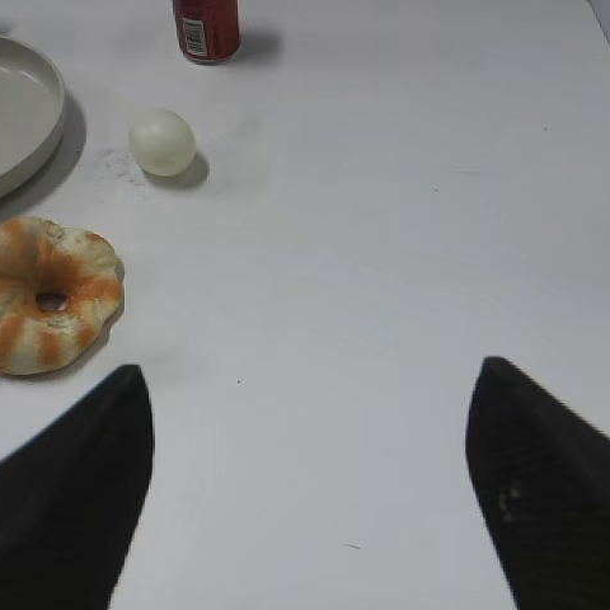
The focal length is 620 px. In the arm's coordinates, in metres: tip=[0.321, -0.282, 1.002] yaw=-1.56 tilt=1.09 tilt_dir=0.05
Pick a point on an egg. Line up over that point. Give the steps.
Egg: at (162, 141)
Where the gripper would land: below the image
Offset right in the image ≈ -0.117 m
Offset up in the image ≈ 0.299 m
Image right, in the arm's axes = (cos(yaw), sin(yaw)) = (cos(-1.56), sin(-1.56)) = (0.011, -1.000)
Image up, in the arm's axes = (-sin(yaw), cos(yaw)) = (1.000, 0.011)
Move = offset right × image right + offset up × image up = -0.117 × (0.011, -1.000) + 0.299 × (1.000, 0.011) = (0.298, 0.120) m
New position = tip + move = (0.321, -0.282) + (0.298, 0.120) = (0.619, -0.162) m
Length of the move = √(0.298² + 0.120²) = 0.321 m
Lined up to begin with (within 0.02 m)? 0.321 ≥ 0.02, so no
